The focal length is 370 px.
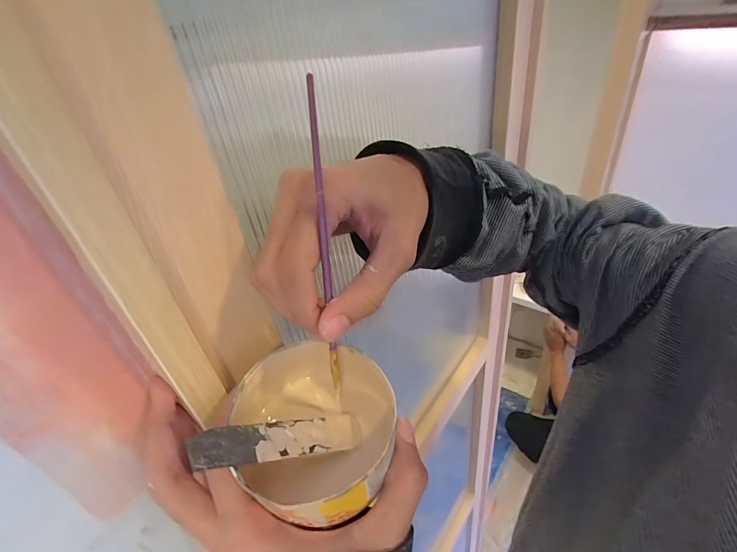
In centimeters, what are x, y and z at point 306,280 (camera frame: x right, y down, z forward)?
(-2.9, 0.2, 17.6)

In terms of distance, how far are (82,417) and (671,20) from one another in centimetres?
213.6

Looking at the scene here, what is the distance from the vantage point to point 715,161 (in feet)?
5.244

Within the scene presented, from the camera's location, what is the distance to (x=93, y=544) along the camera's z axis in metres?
0.202

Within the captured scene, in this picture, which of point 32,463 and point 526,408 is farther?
point 526,408

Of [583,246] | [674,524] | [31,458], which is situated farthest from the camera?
[583,246]

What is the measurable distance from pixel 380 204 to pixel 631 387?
0.278m

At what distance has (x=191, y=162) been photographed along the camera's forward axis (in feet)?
0.587

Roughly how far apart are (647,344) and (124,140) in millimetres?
365

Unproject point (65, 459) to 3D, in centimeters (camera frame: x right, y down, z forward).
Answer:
(-14.5, 8.8, 18.0)

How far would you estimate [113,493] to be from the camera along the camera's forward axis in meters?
0.204

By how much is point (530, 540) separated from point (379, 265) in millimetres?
392

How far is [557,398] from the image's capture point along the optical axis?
1.790m

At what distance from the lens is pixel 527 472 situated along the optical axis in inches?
81.57

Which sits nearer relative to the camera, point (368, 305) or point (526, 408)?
point (368, 305)

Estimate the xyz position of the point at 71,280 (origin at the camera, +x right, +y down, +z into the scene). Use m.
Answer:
(-0.128, 0.002, 0.161)

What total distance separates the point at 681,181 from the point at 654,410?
1.890 metres

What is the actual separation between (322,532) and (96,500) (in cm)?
12.5

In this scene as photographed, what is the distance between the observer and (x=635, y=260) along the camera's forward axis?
0.990 ft

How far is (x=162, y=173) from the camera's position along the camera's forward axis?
0.556 ft

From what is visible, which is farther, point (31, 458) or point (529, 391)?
point (529, 391)

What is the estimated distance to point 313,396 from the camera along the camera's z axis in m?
0.231

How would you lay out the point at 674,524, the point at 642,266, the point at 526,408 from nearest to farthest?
the point at 674,524
the point at 642,266
the point at 526,408
